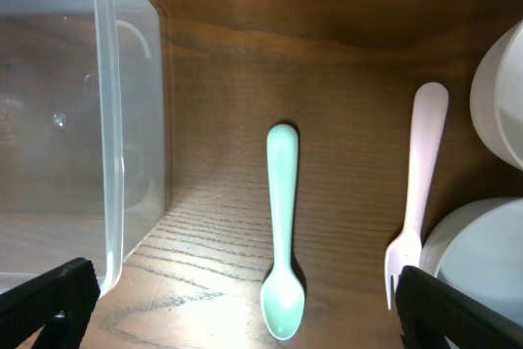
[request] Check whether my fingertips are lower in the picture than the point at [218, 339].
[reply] no
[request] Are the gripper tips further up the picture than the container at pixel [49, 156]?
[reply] no
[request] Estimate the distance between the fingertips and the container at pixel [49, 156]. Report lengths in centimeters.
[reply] 22.8
